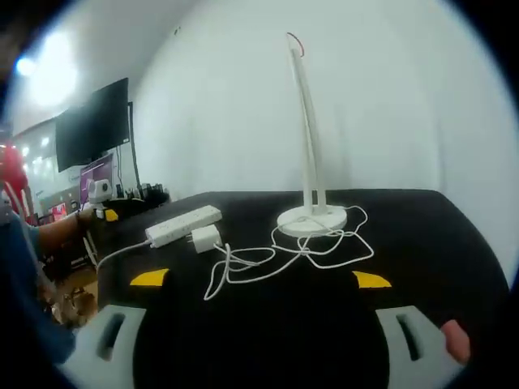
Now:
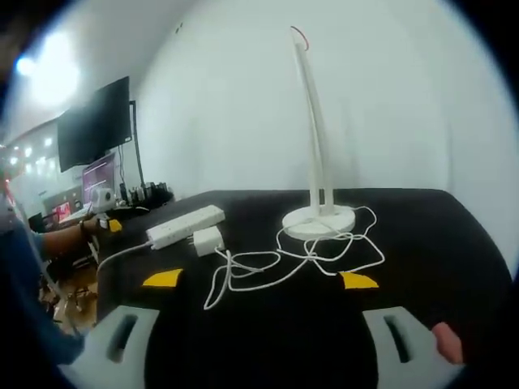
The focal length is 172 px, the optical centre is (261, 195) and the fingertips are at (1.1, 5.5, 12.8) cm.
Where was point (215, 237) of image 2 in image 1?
[213, 234]
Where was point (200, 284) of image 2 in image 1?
[198, 278]
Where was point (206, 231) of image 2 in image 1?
[205, 229]
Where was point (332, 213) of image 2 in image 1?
[324, 212]
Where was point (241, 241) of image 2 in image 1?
[236, 238]
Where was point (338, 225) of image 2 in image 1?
[330, 223]
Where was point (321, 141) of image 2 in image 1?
[314, 143]
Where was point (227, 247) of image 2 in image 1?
[225, 243]
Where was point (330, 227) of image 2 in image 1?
[322, 225]
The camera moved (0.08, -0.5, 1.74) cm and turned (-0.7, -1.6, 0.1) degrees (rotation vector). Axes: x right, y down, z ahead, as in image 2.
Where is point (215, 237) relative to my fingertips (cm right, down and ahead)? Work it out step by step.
In image 1: (213, 234)
Lens distortion: small
Without the rotation = (213, 234) rotated by (0.7, 1.6, -0.1) degrees = (218, 232)
Shift in y = 232 − 237 = -5 px, too small to triangulate
Depth ≈ 28.5 cm
Right of the camera ≈ -8.0 cm
Down from the camera ≈ 7.1 cm
From the fingertips = (right, down, depth) − fingertips = (-8.0, 7.1, 28.5) − (1.1, 5.5, 12.8) = (-9.1, 1.6, 15.7) cm
Would the fingertips close on that exact spot? no
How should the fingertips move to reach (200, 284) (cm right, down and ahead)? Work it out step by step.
In image 1: (198, 278)
Lens distortion: too large to triangulate
Depth ≈ 20.1 cm
Right of the camera ≈ -8.2 cm
Down from the camera ≈ 12.0 cm
From the fingertips = (right, down, depth) − fingertips = (-8.2, 12.0, 20.1) − (1.1, 5.5, 12.8) = (-9.3, 6.5, 7.3) cm
Would the fingertips close on that exact spot? no
